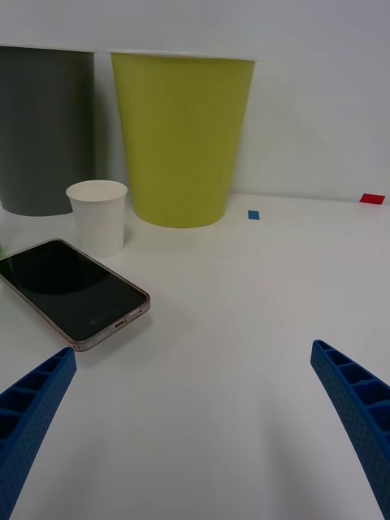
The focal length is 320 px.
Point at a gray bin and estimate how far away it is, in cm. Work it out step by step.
Position in the image: (40, 130)
Edges: (48, 49), (48, 215)
Size in pixels = 215 - 49 = 166 px
Actual size ≈ 22.8 cm
Distance = focal length · actual size / size in pixels = 320 · 22.8 / 166 = 44.0 cm
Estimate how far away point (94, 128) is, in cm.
52.2
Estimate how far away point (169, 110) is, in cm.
39.2
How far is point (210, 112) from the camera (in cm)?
39.9
